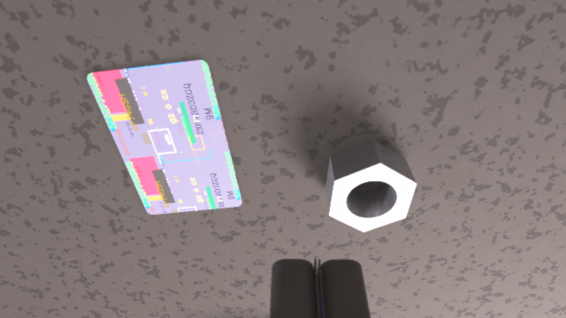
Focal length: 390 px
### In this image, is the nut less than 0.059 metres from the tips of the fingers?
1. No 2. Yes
1

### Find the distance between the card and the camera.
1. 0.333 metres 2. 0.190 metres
2

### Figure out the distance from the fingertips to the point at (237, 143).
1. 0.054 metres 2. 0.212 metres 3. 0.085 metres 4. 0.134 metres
3

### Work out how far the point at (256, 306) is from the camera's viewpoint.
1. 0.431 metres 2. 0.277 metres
2

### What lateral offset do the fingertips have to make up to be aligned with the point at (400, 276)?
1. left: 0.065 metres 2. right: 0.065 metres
2

